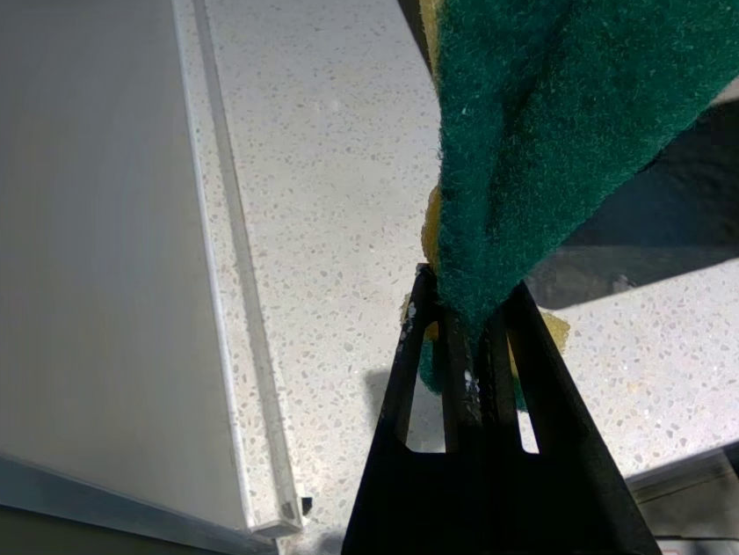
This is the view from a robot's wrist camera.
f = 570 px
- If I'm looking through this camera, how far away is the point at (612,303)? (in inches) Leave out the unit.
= 12.8
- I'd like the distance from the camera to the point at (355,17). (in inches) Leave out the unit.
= 19.1
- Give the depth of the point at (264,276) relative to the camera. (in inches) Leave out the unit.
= 14.2
